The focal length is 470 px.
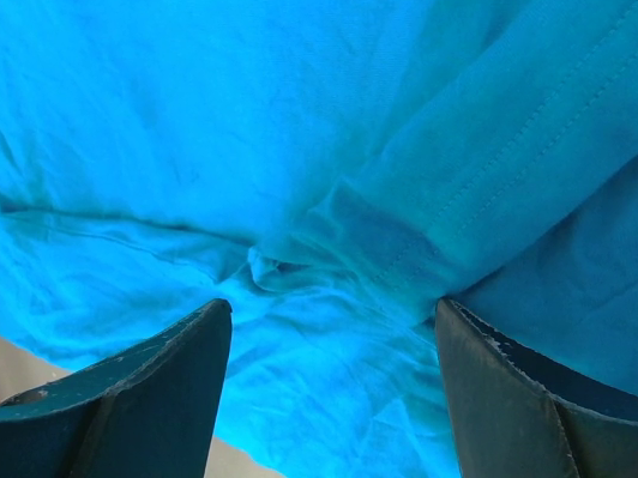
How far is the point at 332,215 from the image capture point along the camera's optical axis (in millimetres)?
142

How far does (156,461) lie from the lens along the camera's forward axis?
0.088 metres

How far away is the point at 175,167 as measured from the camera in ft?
0.685

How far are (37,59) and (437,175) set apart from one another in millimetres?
238

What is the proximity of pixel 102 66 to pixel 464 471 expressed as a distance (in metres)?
0.222

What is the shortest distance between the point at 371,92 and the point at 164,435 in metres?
0.106

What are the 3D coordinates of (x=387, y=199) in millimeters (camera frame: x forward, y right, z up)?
(132, 20, 11)

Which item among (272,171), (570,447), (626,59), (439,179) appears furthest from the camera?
(272,171)

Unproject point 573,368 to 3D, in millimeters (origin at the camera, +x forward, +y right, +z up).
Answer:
(121, 68, -35)

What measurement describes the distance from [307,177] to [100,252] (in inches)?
5.95

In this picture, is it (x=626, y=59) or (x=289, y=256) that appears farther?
(x=289, y=256)

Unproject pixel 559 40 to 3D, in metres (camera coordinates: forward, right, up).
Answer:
(0.097, 0.051, 0.042)

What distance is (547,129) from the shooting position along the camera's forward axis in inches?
4.04

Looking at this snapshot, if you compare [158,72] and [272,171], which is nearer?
[272,171]

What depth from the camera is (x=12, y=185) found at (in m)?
0.322

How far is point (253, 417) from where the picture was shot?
0.214m

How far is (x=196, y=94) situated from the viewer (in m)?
0.189

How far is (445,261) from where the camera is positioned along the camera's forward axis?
129 millimetres

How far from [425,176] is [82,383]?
91 millimetres

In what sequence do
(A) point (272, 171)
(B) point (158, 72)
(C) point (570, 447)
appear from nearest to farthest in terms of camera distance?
(C) point (570, 447) < (A) point (272, 171) < (B) point (158, 72)

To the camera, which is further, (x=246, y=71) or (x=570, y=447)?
(x=246, y=71)

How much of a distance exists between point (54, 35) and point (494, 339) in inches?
9.89

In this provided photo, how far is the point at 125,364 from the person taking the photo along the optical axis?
0.302 ft
